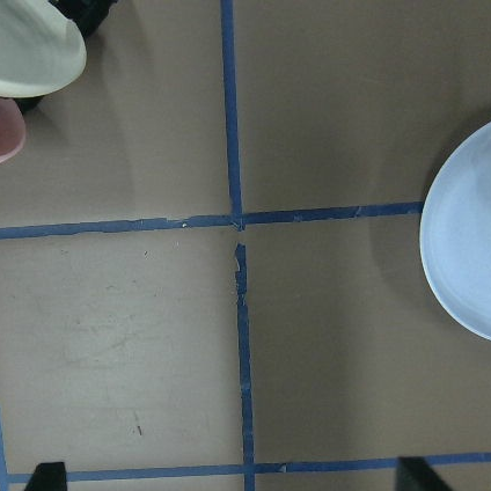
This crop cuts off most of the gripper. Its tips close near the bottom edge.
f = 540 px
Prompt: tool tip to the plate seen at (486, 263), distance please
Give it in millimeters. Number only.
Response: 410

